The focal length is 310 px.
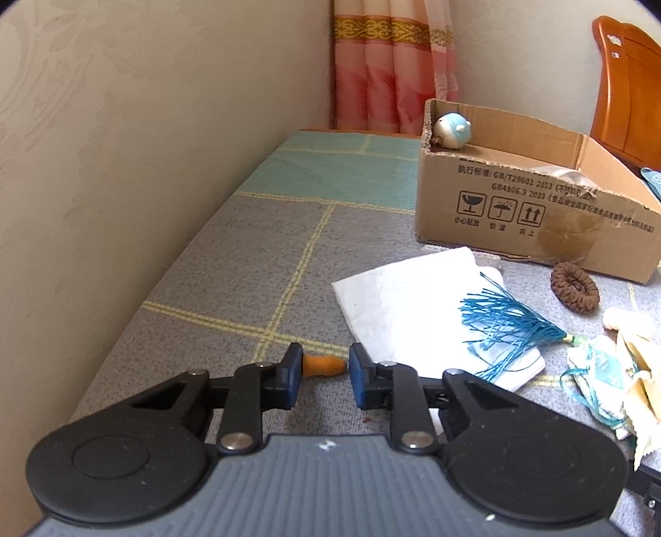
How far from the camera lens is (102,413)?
5.8 centimetres

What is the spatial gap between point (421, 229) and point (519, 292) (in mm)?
91

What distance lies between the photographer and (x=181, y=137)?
0.241 metres

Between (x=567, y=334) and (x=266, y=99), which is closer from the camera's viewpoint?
(x=567, y=334)

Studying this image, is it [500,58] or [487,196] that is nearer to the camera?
[487,196]

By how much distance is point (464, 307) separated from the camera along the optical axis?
0.522 feet

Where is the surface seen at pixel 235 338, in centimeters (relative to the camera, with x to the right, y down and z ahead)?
(-5.7, 3.8, 18.4)

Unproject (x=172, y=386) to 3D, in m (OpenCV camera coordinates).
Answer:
(-0.047, 0.033, 0.081)

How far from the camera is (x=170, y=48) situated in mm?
188

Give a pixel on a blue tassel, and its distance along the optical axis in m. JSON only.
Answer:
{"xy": [504, 326], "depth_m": 0.152}

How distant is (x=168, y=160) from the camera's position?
23.4 centimetres

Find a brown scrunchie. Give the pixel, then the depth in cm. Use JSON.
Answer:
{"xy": [574, 282], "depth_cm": 18.8}

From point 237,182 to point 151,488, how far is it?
1.157ft

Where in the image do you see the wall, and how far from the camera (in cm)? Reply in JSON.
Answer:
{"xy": [124, 165], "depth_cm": 18.7}

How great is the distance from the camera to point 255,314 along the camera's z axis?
0.643 ft

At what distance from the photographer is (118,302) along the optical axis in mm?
202

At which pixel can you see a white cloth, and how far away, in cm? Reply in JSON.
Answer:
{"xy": [417, 306], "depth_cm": 17.0}

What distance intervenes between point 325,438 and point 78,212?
0.209 m

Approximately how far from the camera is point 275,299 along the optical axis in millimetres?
204

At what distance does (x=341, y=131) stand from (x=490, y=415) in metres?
0.462

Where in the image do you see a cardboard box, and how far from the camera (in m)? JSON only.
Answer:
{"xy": [533, 215], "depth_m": 0.187}

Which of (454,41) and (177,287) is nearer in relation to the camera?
(177,287)
